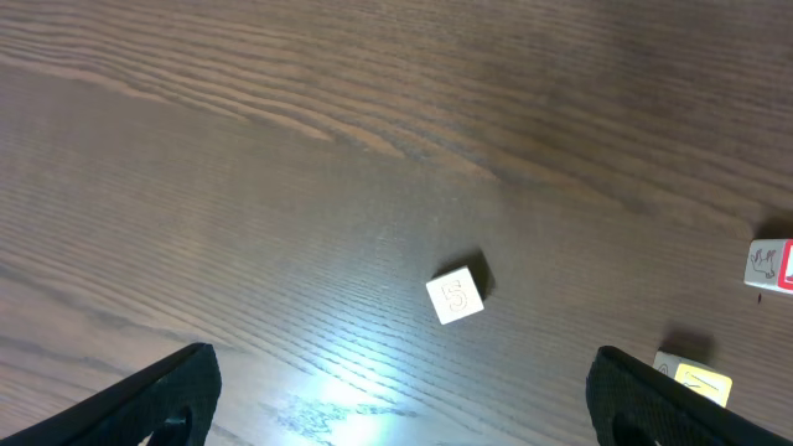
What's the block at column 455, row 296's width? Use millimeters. 31
